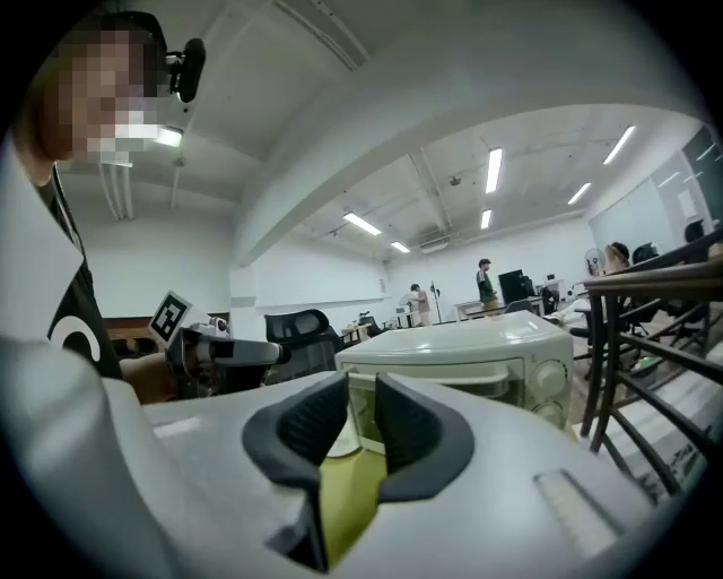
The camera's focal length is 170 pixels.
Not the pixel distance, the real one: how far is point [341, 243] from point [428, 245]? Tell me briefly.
About 300 cm apart.
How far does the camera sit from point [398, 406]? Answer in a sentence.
It's roughly 8 cm from the lens.
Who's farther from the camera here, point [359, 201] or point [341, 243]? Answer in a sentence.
I'd go with point [341, 243].
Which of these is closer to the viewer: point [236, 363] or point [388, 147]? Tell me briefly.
point [236, 363]
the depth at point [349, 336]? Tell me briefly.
Maybe 459 cm.
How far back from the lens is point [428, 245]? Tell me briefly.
557 cm.
